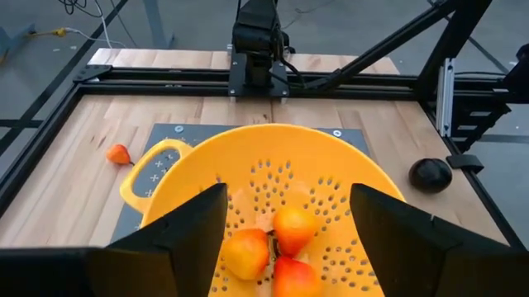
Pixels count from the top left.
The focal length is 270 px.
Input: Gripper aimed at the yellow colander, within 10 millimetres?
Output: nope
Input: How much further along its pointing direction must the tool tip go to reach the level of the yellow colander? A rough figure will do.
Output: around 99 millimetres
